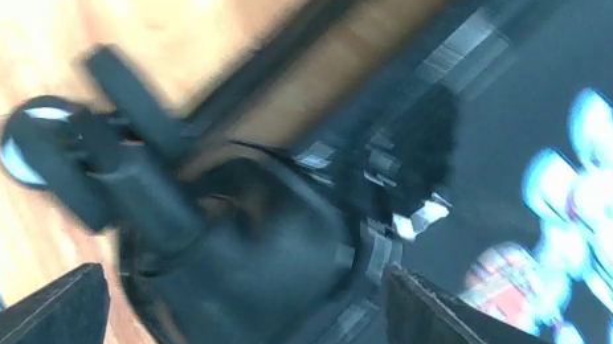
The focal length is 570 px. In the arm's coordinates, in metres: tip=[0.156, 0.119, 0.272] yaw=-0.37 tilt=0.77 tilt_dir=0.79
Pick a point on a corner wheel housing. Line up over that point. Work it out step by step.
Corner wheel housing: pixel (250, 248)
Spot straight below the gripper: (183, 236)
Gap right in the picture ≈ 0.021 m
Gap up in the picture ≈ -0.005 m
Picture right, in the arm's axes = (cos(yaw), sin(yaw)) = (cos(-0.37), sin(-0.37)) = (0.932, -0.362)
Picture up, in the arm's axes = (-sin(yaw), cos(yaw)) = (0.362, 0.932)
Move = gap right × picture right + gap up × picture up = 0.021 × (0.932, -0.362) + (-0.005) × (0.362, 0.932) = (0.018, -0.012) m
Goal = tip + move = (0.156, 0.119) + (0.018, -0.012) = (0.174, 0.107) m
Length of the move = √(0.018² + (-0.012)²) = 0.022 m
Lined up before the move (within 0.02 m)? 0.022 ≥ 0.02, so no
